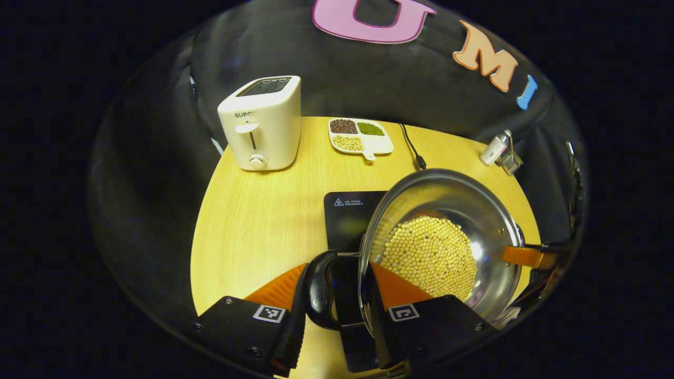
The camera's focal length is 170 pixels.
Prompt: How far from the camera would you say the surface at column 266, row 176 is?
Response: The depth is 287 mm.

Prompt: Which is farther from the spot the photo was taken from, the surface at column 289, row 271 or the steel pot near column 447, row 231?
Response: The steel pot near column 447, row 231 is more distant.

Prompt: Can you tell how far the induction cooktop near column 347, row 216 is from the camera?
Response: 224 mm or so.

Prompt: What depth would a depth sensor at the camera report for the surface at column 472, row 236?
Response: It's about 191 mm away.

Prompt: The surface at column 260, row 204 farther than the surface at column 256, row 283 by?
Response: About 71 mm.

